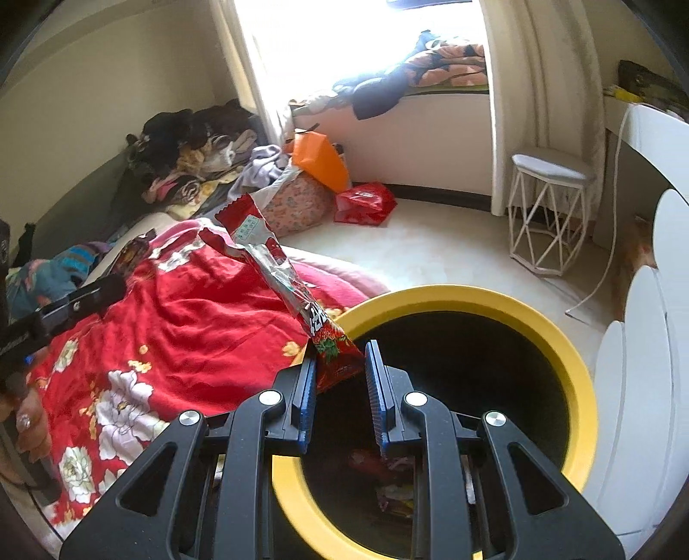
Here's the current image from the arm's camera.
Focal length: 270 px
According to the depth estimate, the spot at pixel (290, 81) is 1.51 m from the camera.
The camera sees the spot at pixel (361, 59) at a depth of 1.26 m.
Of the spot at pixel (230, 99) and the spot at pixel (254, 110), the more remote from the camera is the spot at pixel (230, 99).
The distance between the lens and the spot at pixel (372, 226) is 1.42 m.
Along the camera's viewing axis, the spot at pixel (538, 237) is 0.96 m out.
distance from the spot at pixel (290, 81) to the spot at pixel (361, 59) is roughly 0.57 m
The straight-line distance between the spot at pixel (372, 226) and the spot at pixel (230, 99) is 1.78 m.
